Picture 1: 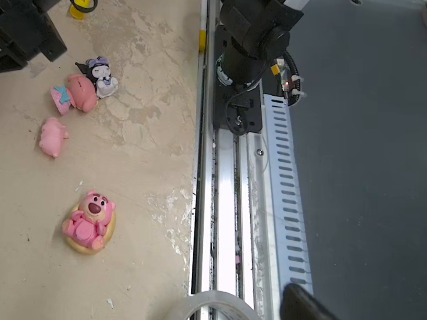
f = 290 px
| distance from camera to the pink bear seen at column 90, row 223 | 299mm |
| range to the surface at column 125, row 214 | 348mm |
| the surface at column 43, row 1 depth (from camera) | 158mm |
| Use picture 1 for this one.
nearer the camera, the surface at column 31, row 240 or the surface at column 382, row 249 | The surface at column 31, row 240 |
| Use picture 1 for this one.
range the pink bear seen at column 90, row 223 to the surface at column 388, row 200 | 395mm |
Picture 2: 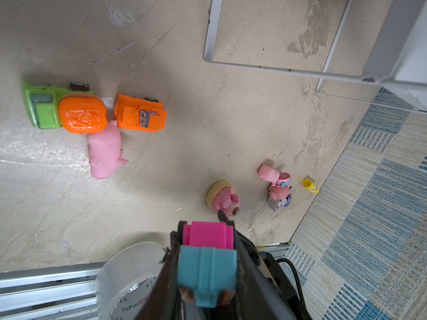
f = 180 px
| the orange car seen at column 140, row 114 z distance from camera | 158mm |
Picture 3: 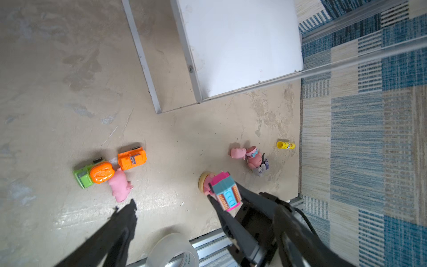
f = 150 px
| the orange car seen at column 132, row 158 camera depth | 252mm |
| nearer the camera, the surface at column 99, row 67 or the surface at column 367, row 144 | The surface at column 99, row 67 |
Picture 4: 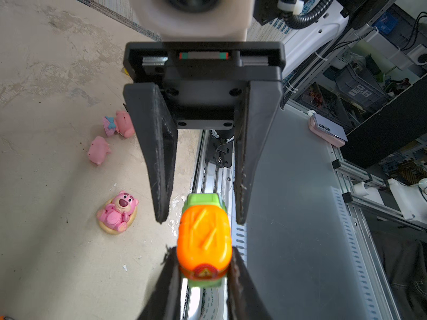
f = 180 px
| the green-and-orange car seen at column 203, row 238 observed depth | 81mm |
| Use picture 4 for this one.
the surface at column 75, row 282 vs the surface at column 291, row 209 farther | The surface at column 291, row 209 |
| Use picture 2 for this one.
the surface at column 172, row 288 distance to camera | 68mm |
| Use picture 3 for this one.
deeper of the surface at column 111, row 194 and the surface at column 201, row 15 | The surface at column 111, row 194 |
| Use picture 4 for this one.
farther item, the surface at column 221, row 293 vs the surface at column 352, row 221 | The surface at column 352, row 221 |
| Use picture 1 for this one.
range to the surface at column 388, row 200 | 475mm |
